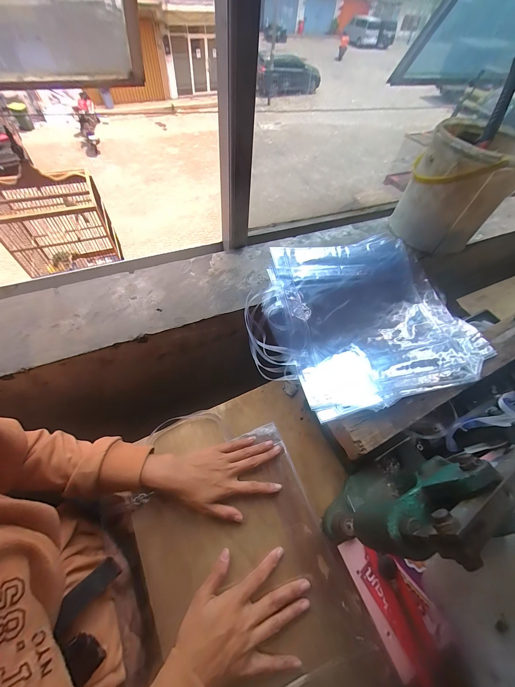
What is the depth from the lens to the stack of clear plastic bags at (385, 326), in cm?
46.3
